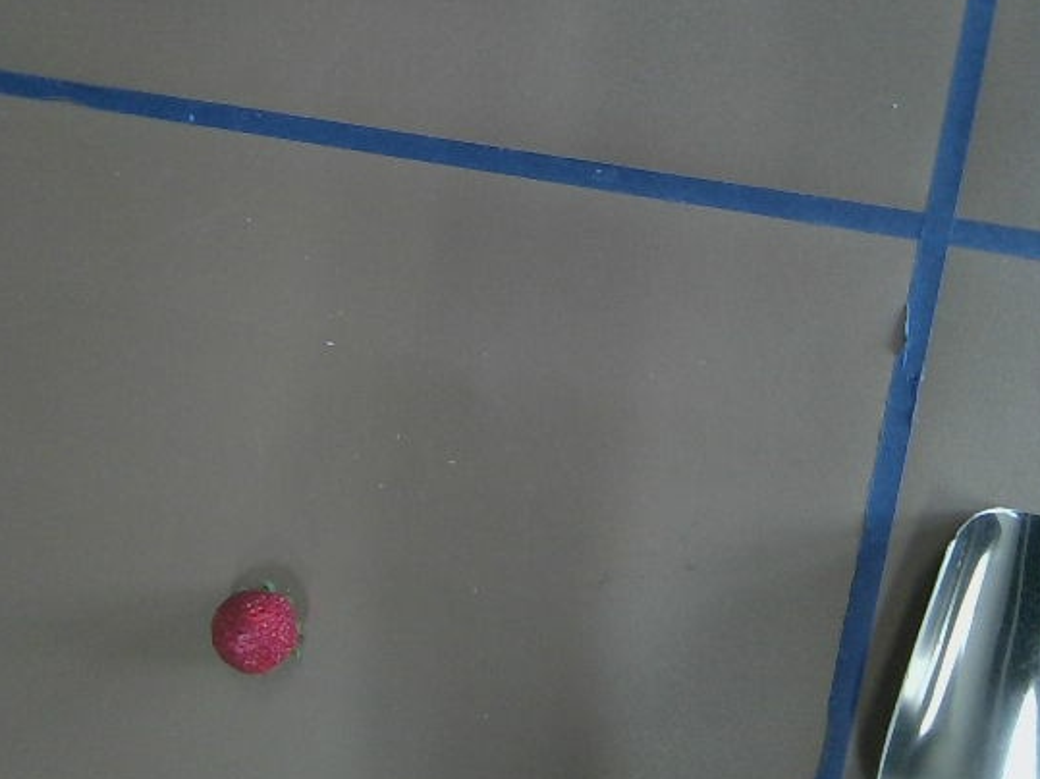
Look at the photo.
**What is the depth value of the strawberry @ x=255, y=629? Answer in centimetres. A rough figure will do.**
Seen from the camera, the strawberry @ x=255, y=629 lies at a depth of 33 centimetres.

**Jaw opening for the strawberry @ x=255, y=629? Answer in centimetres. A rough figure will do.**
The breadth of the strawberry @ x=255, y=629 is about 3 centimetres.

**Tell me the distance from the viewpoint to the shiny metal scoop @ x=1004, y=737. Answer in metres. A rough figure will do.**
Relative to the camera, the shiny metal scoop @ x=1004, y=737 sits at a depth of 0.30 metres.

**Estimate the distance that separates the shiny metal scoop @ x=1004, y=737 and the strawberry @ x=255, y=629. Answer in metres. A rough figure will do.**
The shiny metal scoop @ x=1004, y=737 and the strawberry @ x=255, y=629 are 0.26 metres apart.

